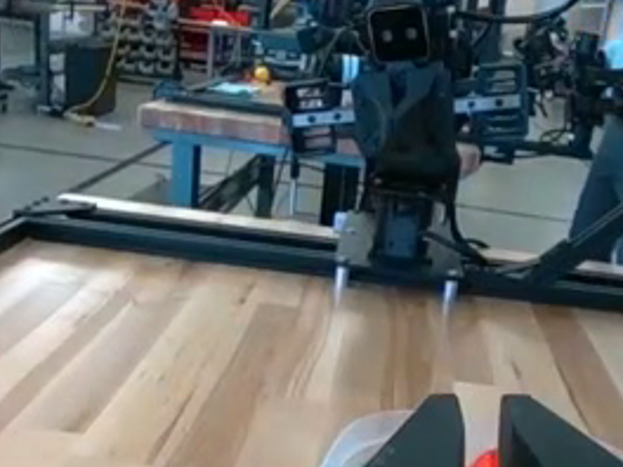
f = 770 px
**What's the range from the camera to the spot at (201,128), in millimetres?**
1760

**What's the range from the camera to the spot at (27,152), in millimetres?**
4209

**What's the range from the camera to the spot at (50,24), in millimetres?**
4797

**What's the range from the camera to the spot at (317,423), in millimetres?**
489

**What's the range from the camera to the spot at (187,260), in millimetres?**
772

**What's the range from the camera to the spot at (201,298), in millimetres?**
683

